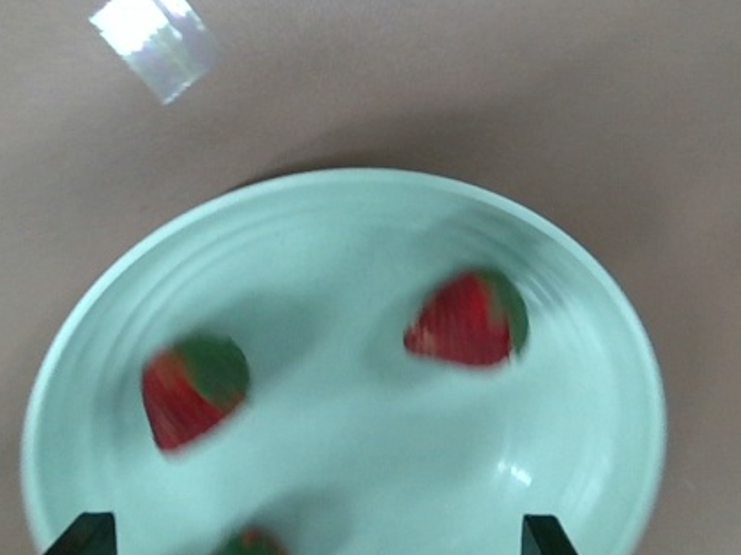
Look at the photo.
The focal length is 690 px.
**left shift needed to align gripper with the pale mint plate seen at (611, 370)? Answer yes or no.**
No

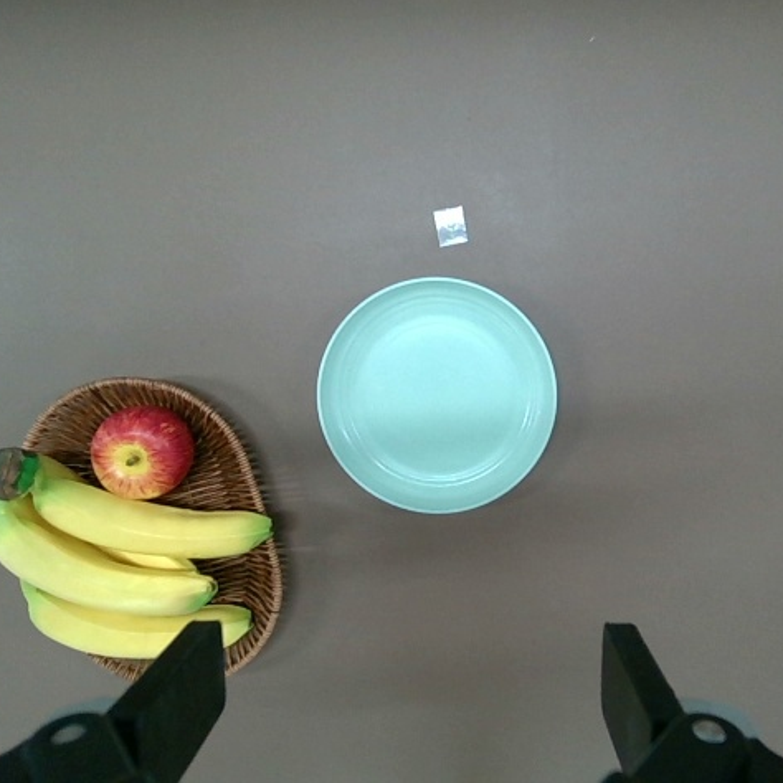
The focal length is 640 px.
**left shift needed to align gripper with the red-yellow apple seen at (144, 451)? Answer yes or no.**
Yes

